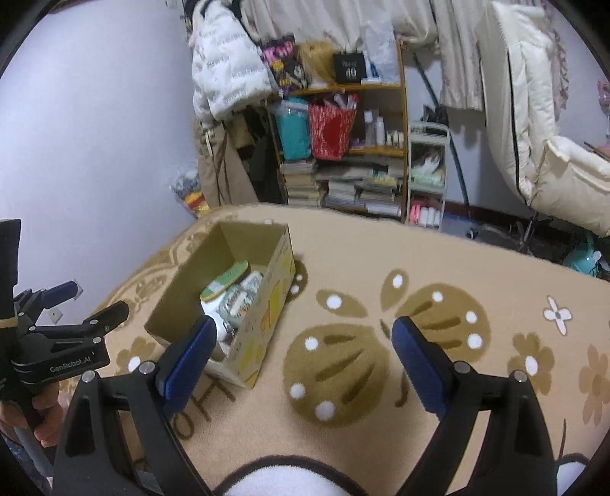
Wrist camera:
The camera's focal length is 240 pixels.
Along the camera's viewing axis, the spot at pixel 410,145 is 891 mm out.
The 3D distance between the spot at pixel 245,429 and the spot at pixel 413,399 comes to 226 mm.
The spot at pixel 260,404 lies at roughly 271 mm from the camera.
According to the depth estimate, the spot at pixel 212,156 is 1151 mm from the camera.
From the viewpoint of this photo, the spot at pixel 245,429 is 242 mm away.
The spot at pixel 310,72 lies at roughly 929 mm from the camera.
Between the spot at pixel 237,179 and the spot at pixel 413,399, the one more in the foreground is the spot at pixel 413,399.
